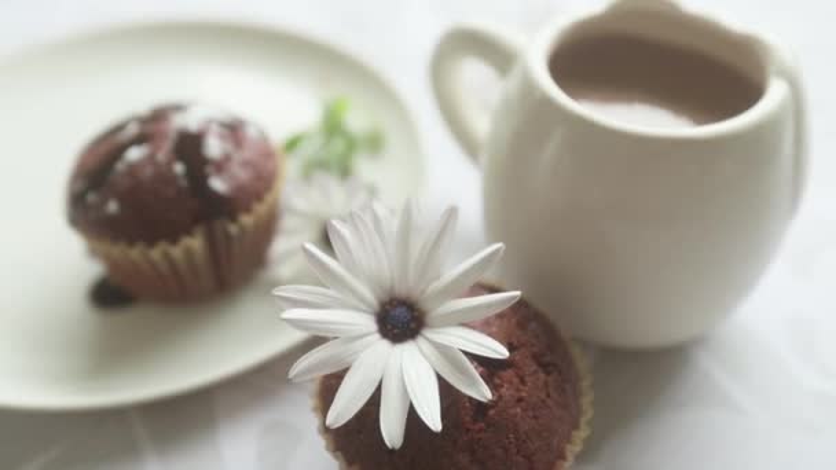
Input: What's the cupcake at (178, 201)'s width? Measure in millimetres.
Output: 63 mm
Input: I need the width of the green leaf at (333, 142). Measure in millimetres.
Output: 31 mm
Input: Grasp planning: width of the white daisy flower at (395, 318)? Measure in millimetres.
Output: 57 mm
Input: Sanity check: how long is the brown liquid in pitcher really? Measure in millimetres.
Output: 57 mm
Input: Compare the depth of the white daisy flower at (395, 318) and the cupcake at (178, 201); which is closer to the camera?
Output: The white daisy flower
